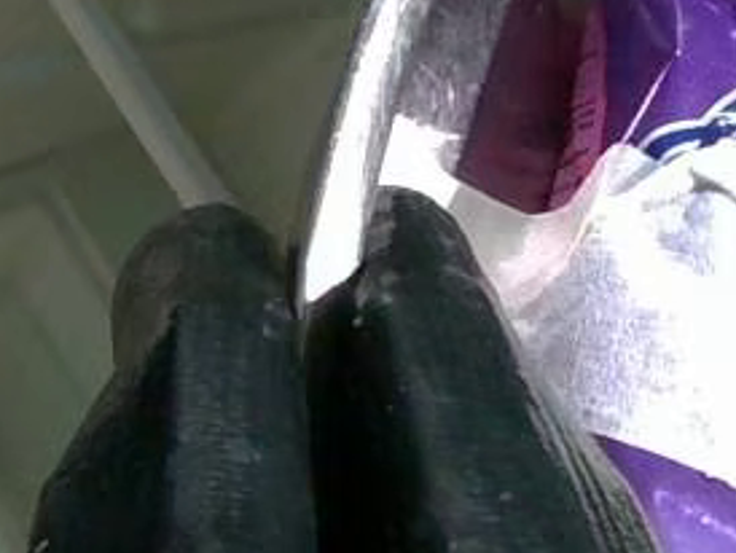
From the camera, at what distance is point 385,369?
0.07 m

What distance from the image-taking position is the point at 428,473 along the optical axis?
0.06 m

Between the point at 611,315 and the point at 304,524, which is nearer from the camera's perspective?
the point at 304,524

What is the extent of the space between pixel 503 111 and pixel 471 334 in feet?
0.21

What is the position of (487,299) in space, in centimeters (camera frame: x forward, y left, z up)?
(7.7, -0.8, -0.1)

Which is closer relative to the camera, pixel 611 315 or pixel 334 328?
pixel 334 328

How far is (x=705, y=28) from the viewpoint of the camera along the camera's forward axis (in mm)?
134

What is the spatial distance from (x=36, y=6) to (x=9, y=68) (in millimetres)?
35

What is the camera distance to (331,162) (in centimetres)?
8.2

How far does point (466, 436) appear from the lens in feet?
0.21

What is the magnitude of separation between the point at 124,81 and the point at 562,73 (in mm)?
205

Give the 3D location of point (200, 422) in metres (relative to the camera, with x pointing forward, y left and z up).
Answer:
(0.062, 0.010, -0.008)

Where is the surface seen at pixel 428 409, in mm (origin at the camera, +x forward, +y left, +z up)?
(67, -3, -8)

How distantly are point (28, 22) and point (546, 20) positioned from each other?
0.769 feet

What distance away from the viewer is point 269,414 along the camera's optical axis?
6.4 centimetres

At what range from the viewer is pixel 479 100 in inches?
5.11

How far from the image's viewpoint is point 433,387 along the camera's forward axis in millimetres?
68

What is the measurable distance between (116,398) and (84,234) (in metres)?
0.48

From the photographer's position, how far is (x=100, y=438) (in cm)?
6.4
